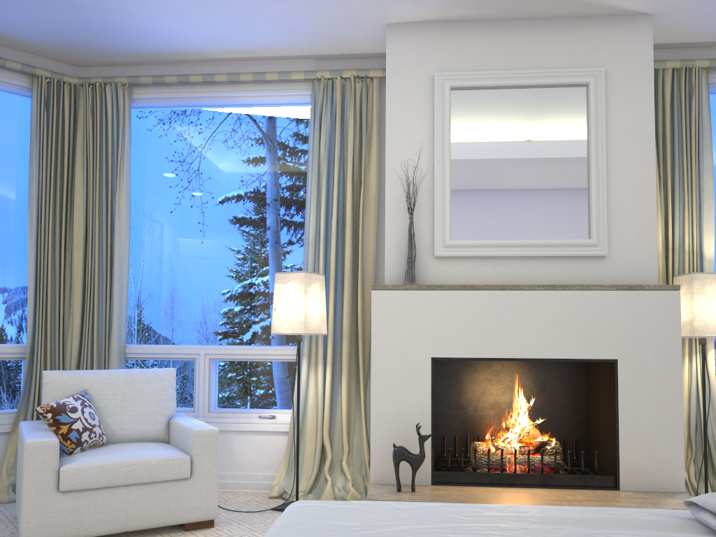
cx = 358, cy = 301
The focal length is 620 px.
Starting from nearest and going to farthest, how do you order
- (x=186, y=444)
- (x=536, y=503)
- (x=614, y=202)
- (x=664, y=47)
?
(x=536, y=503) < (x=186, y=444) < (x=614, y=202) < (x=664, y=47)

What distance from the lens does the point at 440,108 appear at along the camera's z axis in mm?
3134

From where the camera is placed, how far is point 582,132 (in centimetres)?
308

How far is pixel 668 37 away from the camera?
131 inches

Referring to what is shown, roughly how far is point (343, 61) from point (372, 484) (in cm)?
238

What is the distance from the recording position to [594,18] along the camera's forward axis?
312 cm

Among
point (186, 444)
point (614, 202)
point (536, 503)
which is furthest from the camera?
point (614, 202)

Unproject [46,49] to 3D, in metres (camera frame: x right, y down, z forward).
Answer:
(-1.77, -1.44, 3.53)

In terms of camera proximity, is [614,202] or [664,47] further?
[664,47]

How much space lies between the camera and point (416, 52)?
3.19 metres

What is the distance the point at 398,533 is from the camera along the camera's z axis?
113cm

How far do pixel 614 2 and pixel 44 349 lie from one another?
3540 millimetres

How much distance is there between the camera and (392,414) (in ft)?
9.81

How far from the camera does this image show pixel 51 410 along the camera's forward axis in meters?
2.73

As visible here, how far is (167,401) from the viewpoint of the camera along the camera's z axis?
3175 millimetres

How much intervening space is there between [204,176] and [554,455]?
253cm

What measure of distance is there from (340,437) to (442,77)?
1979 mm

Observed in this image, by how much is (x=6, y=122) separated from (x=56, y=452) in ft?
6.88

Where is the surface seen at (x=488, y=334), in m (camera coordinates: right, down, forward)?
(0.63, 0.16, 2.98)

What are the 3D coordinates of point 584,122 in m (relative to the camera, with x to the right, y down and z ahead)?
(1.13, -0.89, 3.08)

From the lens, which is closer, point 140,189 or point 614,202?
point 614,202

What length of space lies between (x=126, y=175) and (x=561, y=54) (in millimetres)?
2498

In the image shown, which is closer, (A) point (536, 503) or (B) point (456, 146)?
(A) point (536, 503)
